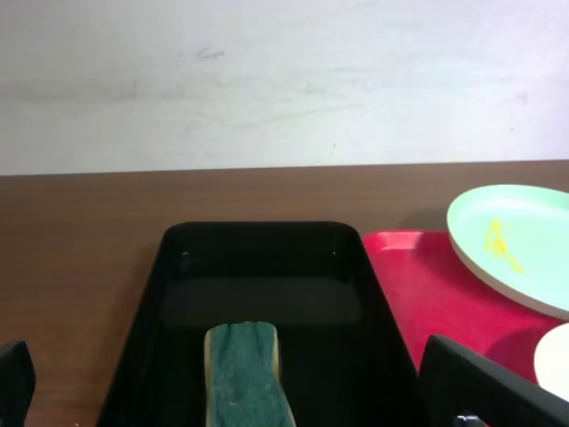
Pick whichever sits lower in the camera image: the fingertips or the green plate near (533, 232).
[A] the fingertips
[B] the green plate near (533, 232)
A
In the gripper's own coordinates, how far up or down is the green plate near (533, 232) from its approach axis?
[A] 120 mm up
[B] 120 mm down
B
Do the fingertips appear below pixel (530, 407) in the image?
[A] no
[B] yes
A
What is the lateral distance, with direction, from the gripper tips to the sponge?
12 mm to the right.
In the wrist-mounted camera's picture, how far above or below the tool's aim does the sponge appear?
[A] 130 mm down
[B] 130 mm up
A
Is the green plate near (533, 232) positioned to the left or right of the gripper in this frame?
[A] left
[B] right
B
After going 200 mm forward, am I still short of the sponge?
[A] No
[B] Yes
A
